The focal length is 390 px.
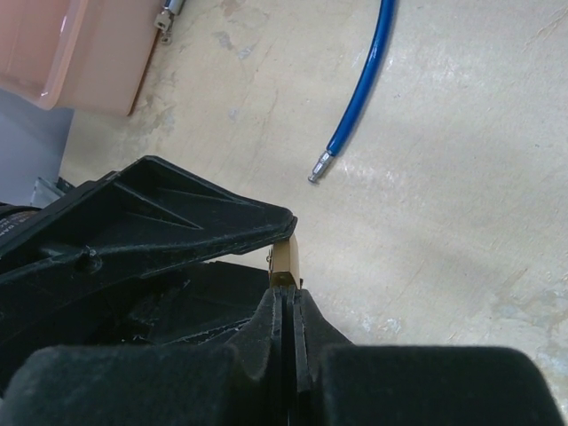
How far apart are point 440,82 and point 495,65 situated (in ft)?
0.136

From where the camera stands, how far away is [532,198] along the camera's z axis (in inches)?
10.81

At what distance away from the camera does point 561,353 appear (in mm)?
259

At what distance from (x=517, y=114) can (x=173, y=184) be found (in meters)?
0.256

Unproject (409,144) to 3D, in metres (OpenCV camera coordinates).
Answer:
(0.108, -0.059, 0.327)

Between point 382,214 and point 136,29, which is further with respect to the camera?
point 136,29

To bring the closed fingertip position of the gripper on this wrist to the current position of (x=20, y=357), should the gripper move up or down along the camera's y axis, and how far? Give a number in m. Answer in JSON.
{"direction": "down", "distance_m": 0.029}

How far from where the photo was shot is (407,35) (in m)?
0.334

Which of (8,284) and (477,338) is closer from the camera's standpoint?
(8,284)

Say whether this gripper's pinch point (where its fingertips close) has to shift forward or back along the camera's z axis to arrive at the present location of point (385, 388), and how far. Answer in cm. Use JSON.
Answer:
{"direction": "back", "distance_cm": 11.6}

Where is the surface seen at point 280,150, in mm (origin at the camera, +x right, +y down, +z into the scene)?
(-3, -65, 401)

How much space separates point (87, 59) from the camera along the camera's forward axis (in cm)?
45.2

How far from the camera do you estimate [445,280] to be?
30.4 centimetres

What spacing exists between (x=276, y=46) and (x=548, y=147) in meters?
0.277

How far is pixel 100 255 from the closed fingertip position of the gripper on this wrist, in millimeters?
71

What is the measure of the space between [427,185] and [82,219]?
257 millimetres

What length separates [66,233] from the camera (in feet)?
0.505

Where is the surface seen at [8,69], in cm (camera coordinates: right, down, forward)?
(-28.8, -15.0, 40.9)

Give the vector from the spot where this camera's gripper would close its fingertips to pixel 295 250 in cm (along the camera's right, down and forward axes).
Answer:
(0.3, -1.2, 2.1)

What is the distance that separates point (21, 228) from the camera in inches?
5.89

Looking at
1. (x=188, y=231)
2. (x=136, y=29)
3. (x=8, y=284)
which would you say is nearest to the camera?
(x=8, y=284)

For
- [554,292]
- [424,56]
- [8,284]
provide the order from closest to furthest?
1. [8,284]
2. [554,292]
3. [424,56]

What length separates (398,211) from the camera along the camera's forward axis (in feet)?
1.080

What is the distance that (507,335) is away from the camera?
0.278m

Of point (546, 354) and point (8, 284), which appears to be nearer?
point (8, 284)

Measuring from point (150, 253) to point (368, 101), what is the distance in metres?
0.266

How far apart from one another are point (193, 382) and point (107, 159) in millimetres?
600
